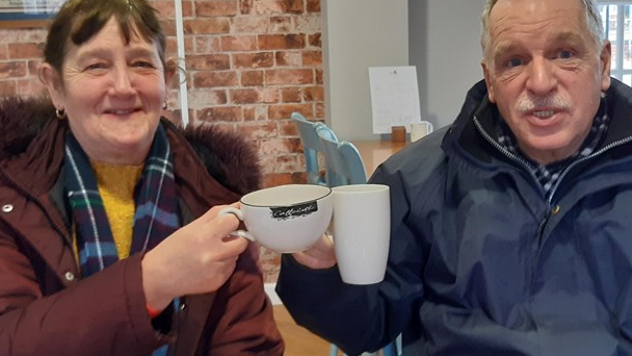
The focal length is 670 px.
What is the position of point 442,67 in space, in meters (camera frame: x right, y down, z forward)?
(0.63, -0.55, 3.34)

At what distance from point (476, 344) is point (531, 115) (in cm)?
39

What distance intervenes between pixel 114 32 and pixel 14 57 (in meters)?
2.18

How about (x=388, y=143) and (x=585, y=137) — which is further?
(x=388, y=143)

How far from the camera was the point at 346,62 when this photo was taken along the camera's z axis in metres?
3.01

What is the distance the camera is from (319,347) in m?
2.79

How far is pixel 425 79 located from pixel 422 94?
7 cm

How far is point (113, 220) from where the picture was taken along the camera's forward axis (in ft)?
3.63

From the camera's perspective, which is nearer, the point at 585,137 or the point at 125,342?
the point at 125,342

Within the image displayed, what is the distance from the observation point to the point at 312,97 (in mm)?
3176

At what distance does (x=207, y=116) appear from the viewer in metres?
3.12

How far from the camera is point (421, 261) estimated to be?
1164 mm

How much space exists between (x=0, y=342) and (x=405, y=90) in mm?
2370

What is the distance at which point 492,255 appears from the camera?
3.58ft

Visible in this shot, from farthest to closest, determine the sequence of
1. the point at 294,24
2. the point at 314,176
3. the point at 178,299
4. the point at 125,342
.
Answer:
the point at 294,24 > the point at 314,176 > the point at 178,299 > the point at 125,342

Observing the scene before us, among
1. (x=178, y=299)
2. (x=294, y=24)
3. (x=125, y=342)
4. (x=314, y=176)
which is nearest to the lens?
(x=125, y=342)

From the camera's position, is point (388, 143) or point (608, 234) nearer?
point (608, 234)

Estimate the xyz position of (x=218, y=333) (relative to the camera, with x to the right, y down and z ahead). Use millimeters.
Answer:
(-153, 245, 1063)

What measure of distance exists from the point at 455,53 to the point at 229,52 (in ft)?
3.70

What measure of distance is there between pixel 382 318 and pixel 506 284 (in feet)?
0.69

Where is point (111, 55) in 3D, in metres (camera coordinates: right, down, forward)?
(-0.32, -0.19, 1.06)

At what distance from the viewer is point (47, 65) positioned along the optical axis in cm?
110

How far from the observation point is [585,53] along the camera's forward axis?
3.70 feet
